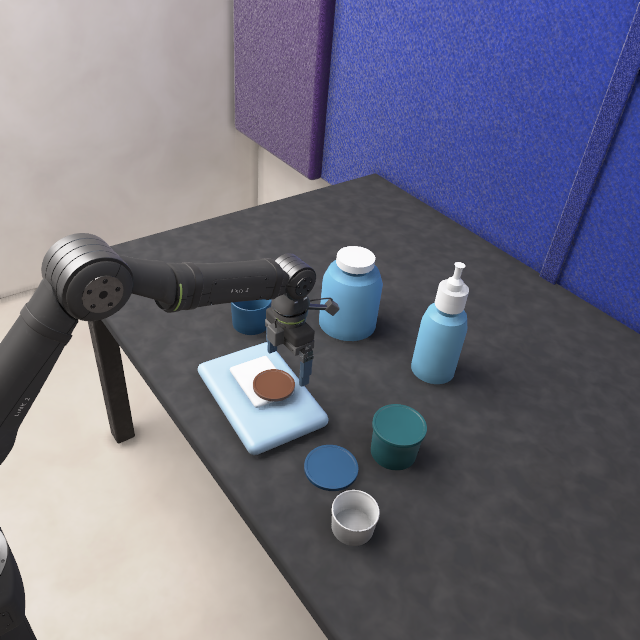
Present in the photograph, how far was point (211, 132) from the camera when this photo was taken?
3.052 meters

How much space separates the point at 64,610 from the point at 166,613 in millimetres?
295

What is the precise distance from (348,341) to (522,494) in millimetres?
575

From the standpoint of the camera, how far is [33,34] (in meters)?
2.348

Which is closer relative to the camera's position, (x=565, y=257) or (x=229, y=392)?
(x=229, y=392)

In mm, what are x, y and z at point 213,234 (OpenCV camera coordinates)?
(-345, -277, 1978)

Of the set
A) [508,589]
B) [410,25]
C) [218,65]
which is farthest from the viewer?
[218,65]

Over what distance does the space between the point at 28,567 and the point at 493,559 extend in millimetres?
1451

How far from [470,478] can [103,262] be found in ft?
2.880

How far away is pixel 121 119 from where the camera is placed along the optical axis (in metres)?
2.739

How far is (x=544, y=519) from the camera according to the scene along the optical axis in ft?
4.046

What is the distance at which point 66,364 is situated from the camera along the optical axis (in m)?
2.563

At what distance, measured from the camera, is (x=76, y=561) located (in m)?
1.901

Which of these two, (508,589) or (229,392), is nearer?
(508,589)

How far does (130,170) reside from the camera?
290.0cm

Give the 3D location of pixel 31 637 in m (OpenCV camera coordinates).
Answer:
(-0.560, 0.616, 1.186)

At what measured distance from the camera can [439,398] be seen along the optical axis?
4.845 feet

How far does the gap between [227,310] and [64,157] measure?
148.9 centimetres

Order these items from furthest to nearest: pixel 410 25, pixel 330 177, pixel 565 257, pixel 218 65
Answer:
1. pixel 218 65
2. pixel 330 177
3. pixel 410 25
4. pixel 565 257

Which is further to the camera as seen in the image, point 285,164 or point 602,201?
point 285,164

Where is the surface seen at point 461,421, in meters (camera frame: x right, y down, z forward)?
(0.330, 0.236, 1.424)

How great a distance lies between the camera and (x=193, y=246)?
6.281 ft

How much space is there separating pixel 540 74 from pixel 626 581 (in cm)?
131.3
